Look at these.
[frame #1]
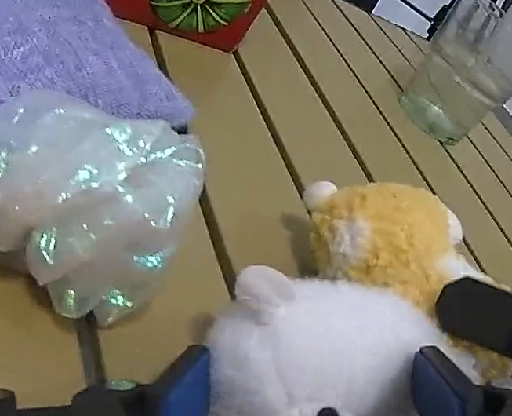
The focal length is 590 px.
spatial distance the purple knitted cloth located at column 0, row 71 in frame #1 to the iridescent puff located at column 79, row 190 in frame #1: 0.07 metres.
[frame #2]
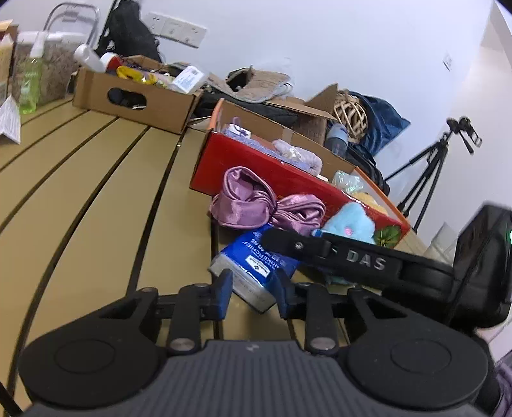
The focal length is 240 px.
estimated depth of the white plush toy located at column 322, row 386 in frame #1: 0.14 metres.
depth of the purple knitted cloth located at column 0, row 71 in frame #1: 0.18 metres.
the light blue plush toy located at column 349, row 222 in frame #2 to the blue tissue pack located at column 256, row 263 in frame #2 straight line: 0.11 metres.
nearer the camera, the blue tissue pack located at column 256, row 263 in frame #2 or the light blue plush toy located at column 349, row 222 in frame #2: The blue tissue pack.
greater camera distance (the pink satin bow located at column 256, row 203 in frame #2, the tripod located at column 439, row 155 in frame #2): The tripod.
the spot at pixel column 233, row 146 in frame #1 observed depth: 0.28 metres.
